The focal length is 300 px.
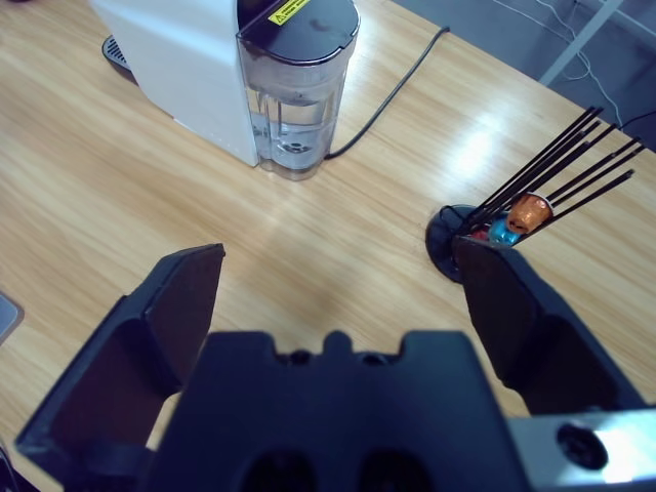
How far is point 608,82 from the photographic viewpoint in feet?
5.806

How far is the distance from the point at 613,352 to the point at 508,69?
46.8cm

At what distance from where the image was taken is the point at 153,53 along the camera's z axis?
11.79 inches

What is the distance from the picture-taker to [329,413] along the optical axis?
0.047 metres

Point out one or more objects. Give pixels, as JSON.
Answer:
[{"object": "black cable", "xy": [400, 83]}]

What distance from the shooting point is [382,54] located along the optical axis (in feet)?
1.597

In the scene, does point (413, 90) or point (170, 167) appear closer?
point (170, 167)

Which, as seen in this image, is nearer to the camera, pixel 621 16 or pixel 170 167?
pixel 170 167

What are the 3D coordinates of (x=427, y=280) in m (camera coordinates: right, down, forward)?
(0.113, 0.025, 0.375)

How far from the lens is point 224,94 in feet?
0.957

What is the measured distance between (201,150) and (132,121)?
0.097 meters

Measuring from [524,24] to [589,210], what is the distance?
2097mm

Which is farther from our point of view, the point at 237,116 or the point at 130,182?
the point at 130,182

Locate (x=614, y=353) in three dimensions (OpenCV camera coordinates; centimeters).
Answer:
(35.2, 11.8, 37.7)

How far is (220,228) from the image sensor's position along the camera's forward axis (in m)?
0.359

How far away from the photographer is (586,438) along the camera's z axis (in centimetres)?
4.7

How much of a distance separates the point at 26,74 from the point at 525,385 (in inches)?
25.00

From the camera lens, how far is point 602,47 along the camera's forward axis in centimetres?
188.1
